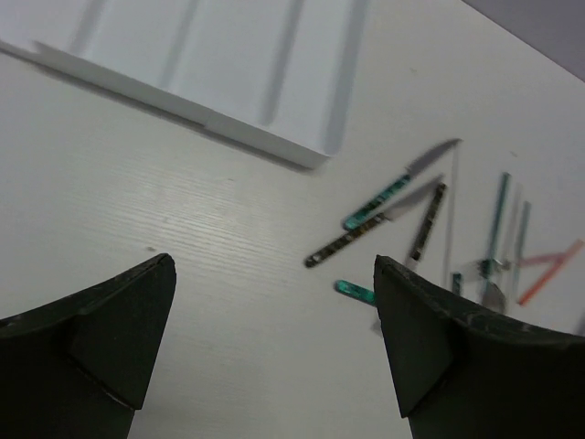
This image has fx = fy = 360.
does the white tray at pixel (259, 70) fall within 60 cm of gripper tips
yes

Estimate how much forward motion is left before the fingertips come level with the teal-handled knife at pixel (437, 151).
29.4 cm forward.

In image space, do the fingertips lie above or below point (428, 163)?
In the frame, the fingertips are below point (428, 163).

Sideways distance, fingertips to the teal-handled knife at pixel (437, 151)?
Roughly 20.5 cm right.

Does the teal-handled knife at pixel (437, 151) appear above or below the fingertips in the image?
In the image, the teal-handled knife at pixel (437, 151) is above the fingertips.

